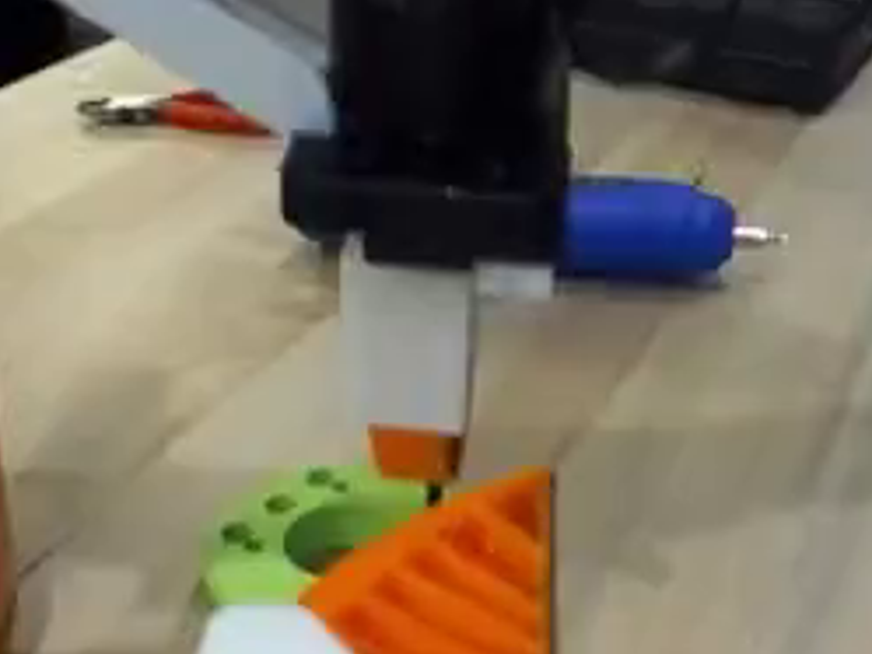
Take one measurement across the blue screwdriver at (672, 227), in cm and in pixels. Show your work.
Physical span ≈ 4.4 cm
Edge pixels: (672, 183), (672, 281)
Span in pixels = 281 − 183 = 98 px
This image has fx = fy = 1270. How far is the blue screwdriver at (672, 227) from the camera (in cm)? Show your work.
Distance = focal length × physical span / span in pixels = 1270 × 4.4 / 98 = 57.0 cm
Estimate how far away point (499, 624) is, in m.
0.162
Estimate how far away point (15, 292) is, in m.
0.572
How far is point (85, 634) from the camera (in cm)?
39.8
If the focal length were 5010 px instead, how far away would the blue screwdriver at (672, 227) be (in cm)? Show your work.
Distance = focal length × physical span / span in pixels = 5010 × 4.4 / 98 = 224.9 cm
